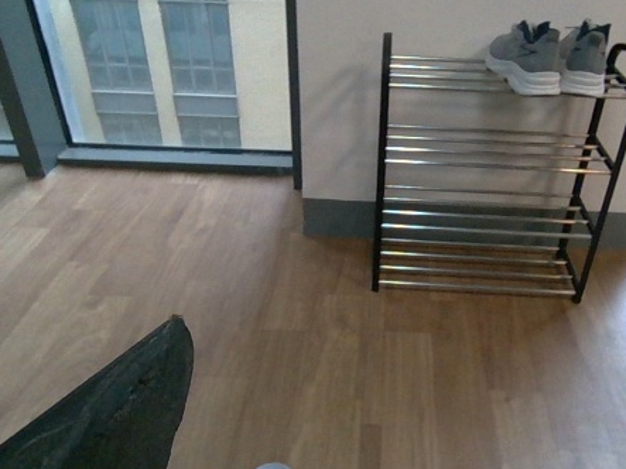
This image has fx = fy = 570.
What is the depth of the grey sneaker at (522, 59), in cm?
106.7
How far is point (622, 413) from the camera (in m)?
0.94
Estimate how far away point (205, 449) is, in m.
0.87
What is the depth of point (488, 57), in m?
1.09
